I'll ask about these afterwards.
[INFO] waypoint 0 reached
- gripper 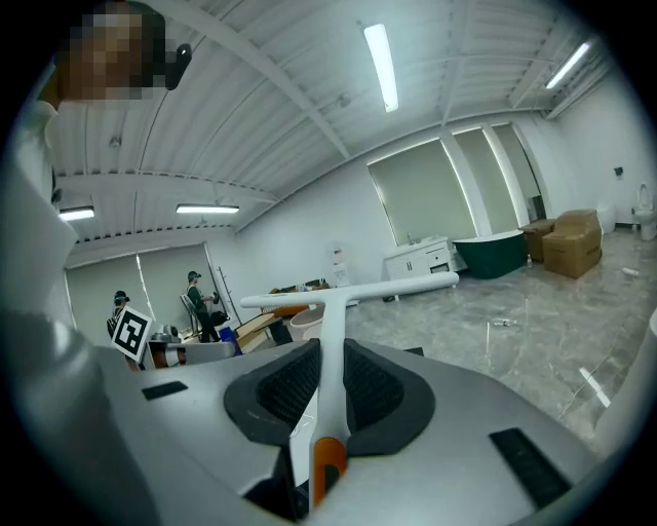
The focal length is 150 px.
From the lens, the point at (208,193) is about 2.03 meters away.
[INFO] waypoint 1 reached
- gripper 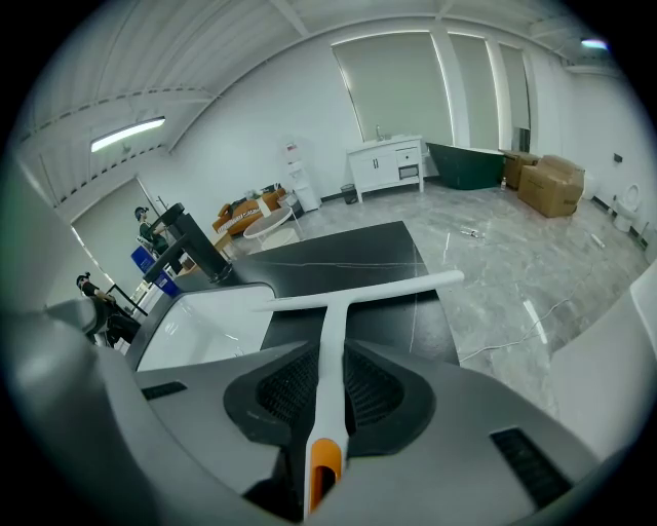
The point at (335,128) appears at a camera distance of 2.04 meters.
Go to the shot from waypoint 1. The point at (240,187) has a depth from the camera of 2.93 meters.
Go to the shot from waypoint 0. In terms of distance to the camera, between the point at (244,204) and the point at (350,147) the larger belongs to the point at (244,204).
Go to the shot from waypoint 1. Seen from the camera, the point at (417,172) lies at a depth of 1.88 meters.
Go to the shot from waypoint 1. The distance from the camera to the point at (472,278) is 0.88 meters.
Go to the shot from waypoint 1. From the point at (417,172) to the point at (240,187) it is 3.42 meters.
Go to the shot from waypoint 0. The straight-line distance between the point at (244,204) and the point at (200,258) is 1.88 meters.
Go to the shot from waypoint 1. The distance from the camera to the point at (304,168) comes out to 2.56 meters.
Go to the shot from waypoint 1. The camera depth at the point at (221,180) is 2.82 meters.
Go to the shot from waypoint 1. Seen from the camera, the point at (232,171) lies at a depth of 2.69 meters.
